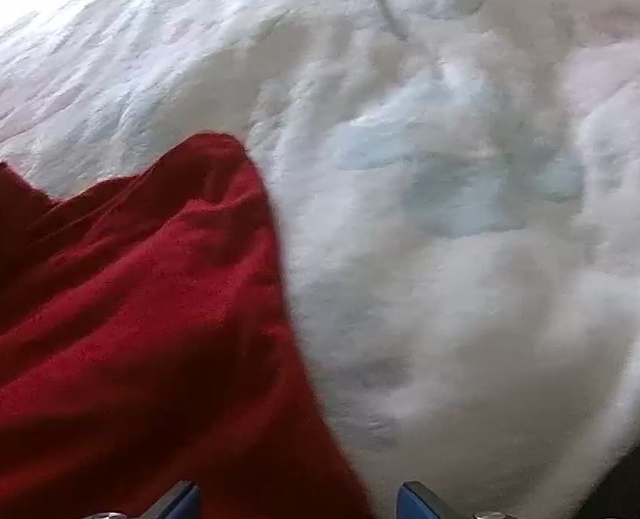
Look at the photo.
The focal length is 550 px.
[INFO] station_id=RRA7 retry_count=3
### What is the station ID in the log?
RRA7

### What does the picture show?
A red cloth lies on a rumpled white fabric with faint pale blue patches, with the tips of a gripper at the bottom edge.

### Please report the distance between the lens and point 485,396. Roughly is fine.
roughly 160 mm

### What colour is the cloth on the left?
Dark red

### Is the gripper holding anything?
No, nothing can be seen held between the gripper's fingers.

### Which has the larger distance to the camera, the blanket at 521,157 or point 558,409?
the blanket at 521,157

